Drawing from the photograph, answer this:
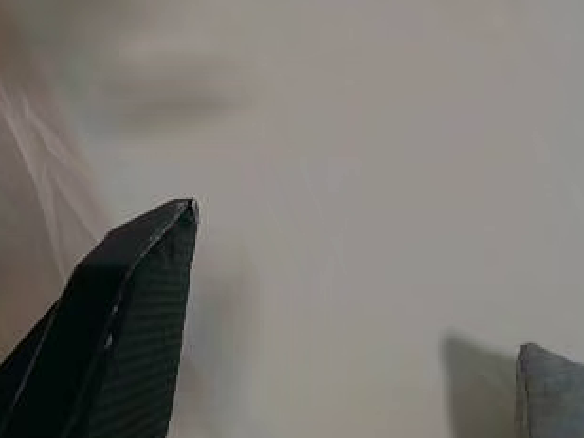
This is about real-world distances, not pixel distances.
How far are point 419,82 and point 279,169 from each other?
10.7 cm

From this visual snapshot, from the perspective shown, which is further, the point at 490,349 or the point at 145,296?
the point at 490,349

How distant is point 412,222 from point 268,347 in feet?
0.311

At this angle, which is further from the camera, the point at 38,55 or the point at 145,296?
the point at 38,55

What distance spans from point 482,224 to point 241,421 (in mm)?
153

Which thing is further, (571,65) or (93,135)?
(571,65)

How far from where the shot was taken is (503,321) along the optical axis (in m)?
0.363

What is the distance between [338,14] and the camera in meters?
0.411

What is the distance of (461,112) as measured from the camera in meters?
0.410

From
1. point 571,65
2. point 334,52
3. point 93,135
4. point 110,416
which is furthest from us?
point 571,65

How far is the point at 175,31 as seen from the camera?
36.7cm

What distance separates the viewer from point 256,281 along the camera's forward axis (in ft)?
1.076

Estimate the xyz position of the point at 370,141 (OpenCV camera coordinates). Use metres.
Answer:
(0.039, -0.039, 0.377)

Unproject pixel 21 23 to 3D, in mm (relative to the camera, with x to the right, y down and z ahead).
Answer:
(-122, -89, 350)

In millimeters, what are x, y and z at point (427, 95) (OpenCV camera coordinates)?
(73, -67, 406)

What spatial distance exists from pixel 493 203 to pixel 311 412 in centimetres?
14.6

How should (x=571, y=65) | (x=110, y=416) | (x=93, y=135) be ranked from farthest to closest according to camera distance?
(x=571, y=65) > (x=93, y=135) > (x=110, y=416)

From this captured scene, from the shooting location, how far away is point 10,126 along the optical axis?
0.340 m

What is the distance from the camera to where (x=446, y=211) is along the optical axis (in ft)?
1.231

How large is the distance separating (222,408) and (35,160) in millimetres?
130

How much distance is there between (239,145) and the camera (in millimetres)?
350

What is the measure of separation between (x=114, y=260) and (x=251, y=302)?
9.25 inches

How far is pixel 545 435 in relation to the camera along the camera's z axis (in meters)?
0.298
